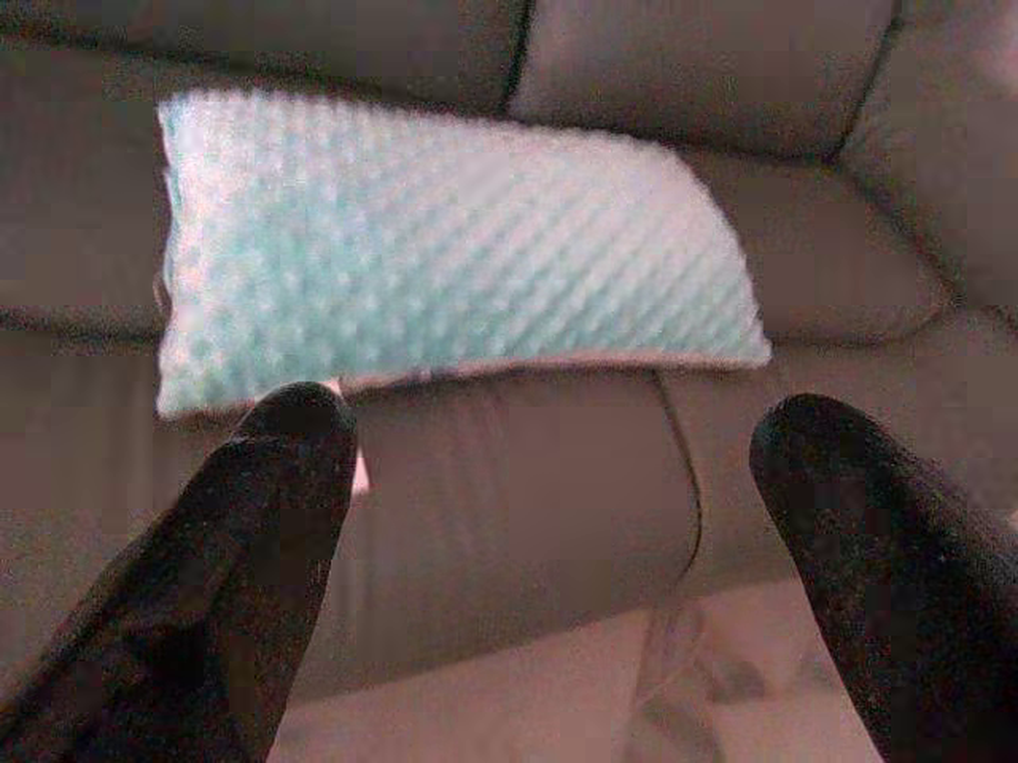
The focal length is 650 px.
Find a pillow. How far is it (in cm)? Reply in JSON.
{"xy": [430, 239], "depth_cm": 39.0}
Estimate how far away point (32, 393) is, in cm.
34.1
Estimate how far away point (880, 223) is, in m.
0.87
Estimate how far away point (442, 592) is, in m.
0.39
